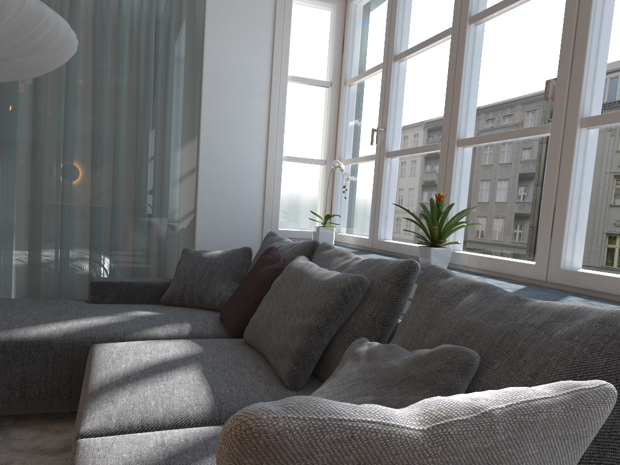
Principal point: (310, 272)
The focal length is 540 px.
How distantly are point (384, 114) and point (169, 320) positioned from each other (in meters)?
1.66

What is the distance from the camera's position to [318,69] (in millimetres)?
30173

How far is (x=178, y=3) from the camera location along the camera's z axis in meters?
3.29

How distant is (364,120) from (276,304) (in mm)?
26837

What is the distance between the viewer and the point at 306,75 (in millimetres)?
30053

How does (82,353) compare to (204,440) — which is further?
(82,353)

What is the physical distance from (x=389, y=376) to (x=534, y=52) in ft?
86.2

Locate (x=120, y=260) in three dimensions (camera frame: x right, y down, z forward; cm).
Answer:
(-119, -8, 337)

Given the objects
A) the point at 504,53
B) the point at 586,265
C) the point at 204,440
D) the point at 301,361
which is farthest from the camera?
the point at 586,265

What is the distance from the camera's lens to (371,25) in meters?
26.1

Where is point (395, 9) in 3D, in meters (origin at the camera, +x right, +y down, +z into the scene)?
(0.48, -1.47, 2.98)

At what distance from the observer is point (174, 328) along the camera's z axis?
2500 mm

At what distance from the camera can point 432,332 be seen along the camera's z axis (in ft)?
4.41

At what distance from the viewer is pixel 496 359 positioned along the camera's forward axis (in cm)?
112

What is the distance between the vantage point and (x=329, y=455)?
0.50m

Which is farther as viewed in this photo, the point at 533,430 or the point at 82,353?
the point at 82,353

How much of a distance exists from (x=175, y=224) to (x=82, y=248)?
58 centimetres

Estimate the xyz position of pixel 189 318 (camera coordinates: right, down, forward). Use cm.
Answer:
(-60, 23, 269)

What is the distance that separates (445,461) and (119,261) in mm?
3137

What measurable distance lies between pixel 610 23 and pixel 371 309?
110 feet

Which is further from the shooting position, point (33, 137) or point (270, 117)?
point (270, 117)

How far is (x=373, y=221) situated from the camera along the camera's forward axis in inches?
125

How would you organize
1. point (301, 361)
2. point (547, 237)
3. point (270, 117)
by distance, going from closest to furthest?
point (301, 361), point (547, 237), point (270, 117)
